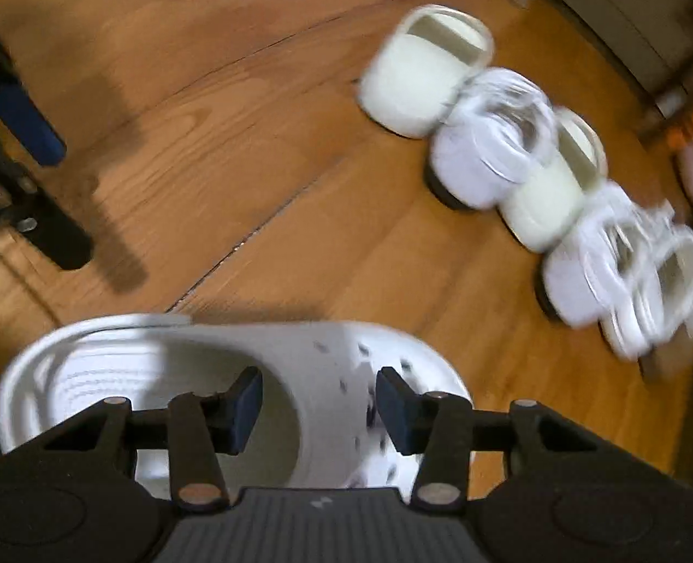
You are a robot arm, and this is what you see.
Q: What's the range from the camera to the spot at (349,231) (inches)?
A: 11.8 inches.
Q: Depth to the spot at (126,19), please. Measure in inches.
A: 11.2 inches.
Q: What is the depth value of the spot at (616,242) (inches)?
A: 14.5 inches.
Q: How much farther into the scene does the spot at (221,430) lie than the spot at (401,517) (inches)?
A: 1.2 inches.
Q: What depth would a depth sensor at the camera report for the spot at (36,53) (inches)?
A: 9.3 inches.
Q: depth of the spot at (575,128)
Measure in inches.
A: 16.6 inches.
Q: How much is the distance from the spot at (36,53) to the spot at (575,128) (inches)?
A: 22.8 inches.
